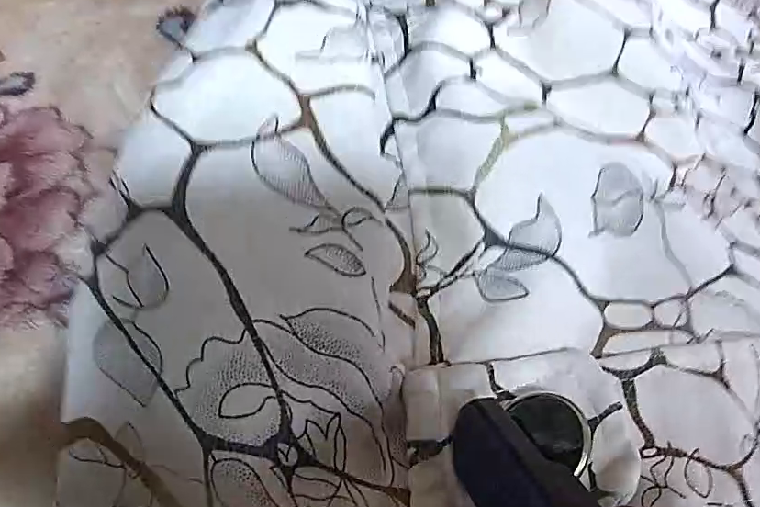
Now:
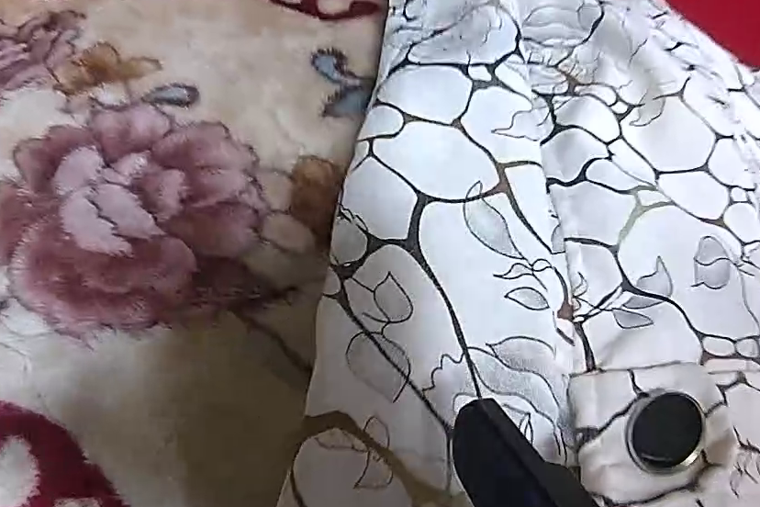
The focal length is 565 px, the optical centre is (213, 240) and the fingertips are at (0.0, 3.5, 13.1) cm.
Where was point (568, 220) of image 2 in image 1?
[413, 167]
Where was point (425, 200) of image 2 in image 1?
[200, 149]
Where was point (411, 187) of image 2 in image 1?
[183, 137]
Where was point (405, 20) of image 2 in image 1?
out of view
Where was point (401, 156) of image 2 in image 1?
[177, 101]
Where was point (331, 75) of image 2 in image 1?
[175, 36]
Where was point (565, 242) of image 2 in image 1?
[410, 195]
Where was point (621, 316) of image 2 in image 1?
[487, 283]
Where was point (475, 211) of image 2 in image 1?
[268, 154]
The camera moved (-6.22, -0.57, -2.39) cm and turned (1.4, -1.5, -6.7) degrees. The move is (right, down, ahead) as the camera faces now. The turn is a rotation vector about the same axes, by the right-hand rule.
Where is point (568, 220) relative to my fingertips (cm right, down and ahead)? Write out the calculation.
Same point in image 1: (413, 167)
Lens distortion: too large to triangulate
Depth ≈ 16.2 cm
Right of the camera ≈ 11.9 cm
Down from the camera ≈ -0.7 cm
From the fingertips = (right, down, depth) − fingertips = (11.9, -0.7, 16.2) − (0.0, 3.5, 13.1) = (11.9, -4.2, 3.1) cm
If I closed now, would that point be between the fingertips? no
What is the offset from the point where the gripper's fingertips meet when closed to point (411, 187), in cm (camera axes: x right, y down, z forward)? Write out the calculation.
Same point in image 1: (183, 137)
Lens distortion: small
Corrected for the turn = (183, 137) rotated by (-1.4, 1.5, 6.7) degrees = (209, 149)
Parallax in x = 209 − 411 = -202 px
Pixels from centre = 209 − 213 = -4 px
Depth = (focal length × move right − pixels from centre × move ahead) / parallax = (565 × (-6.22) − (-4) × (-2.39)) / (-202) = (-3514.3 − 9.56) / (-202) = -3523.86 / (-202) = 17.4 cm
Right of the camera ≈ 6.4 cm
Down from the camera ≈ -1.7 cm
From the fingertips = (right, down, depth) − fingertips = (6.4, -1.7, 17.4) − (0.0, 3.5, 13.1) = (6.4, -5.2, 4.3) cm
If I closed now, would that point be between the fingertips? no
